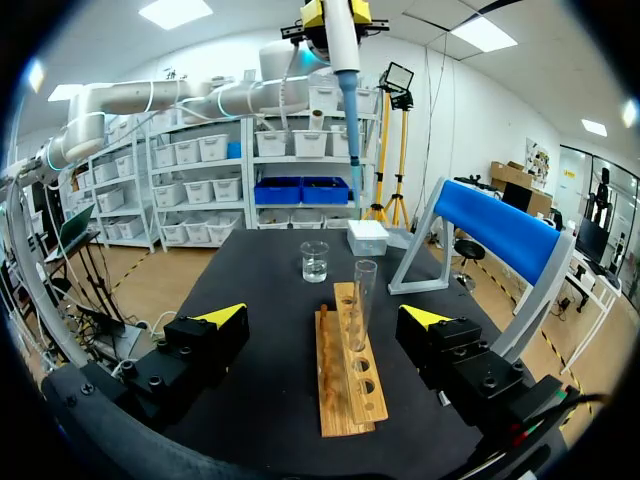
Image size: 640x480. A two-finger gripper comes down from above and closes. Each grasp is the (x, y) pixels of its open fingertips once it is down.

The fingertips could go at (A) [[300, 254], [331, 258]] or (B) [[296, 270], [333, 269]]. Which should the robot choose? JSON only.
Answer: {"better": "A", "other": "slips"}

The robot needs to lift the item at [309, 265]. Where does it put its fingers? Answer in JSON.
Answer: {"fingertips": [[296, 257], [332, 258]]}

